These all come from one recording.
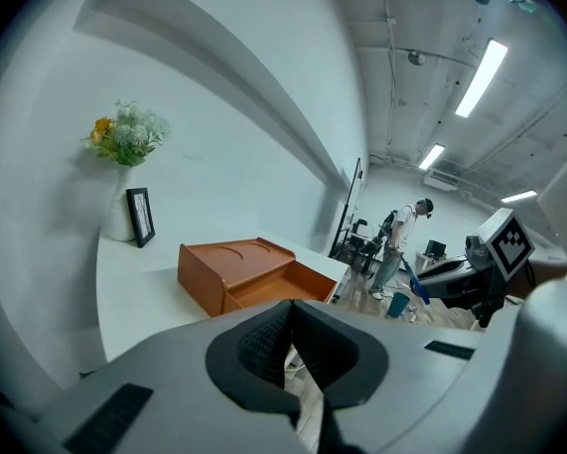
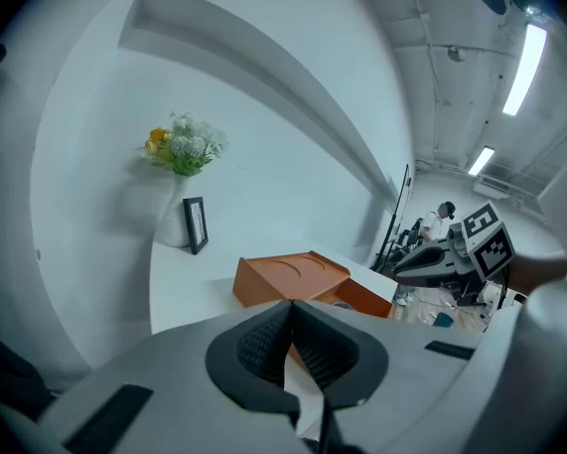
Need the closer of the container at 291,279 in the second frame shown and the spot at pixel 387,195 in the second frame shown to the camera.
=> the container at 291,279 in the second frame shown
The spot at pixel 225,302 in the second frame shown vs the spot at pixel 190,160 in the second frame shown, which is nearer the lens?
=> the spot at pixel 225,302 in the second frame shown
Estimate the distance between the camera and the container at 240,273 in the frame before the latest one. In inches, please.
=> 11.3 in
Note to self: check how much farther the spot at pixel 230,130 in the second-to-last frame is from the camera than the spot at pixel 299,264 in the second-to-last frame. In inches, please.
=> 11.8 in
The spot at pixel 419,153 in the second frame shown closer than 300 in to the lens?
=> yes
